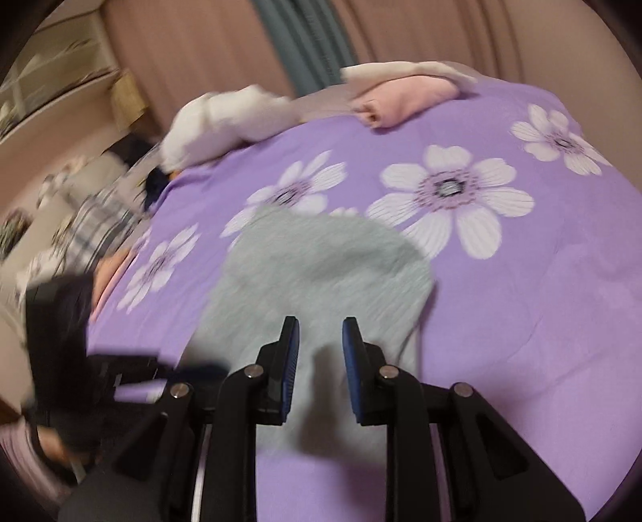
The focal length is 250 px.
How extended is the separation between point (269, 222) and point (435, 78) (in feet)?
1.573

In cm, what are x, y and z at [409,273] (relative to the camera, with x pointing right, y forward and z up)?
(6.5, 17.4, -0.8)

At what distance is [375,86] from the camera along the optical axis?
0.424 meters

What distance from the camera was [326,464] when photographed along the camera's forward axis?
0.124 meters

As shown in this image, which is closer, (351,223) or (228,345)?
(228,345)

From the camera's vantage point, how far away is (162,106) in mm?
1181

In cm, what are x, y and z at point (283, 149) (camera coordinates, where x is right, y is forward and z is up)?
(-9.5, 55.3, 27.6)

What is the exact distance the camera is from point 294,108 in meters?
0.566

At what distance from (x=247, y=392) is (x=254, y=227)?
21.9cm

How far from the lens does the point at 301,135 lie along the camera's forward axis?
1.777 feet

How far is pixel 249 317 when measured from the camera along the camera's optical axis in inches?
7.71

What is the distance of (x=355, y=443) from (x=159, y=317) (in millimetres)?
352

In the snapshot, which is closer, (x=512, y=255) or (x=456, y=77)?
(x=512, y=255)

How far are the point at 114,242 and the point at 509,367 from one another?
122.7cm

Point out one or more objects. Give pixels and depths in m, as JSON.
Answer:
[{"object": "bed", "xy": [267, 167], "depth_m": 0.560}]

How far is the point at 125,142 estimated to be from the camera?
3.619 feet

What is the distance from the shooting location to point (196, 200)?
63.6 cm

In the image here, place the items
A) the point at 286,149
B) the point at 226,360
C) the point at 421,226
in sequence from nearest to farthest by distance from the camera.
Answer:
1. the point at 226,360
2. the point at 421,226
3. the point at 286,149
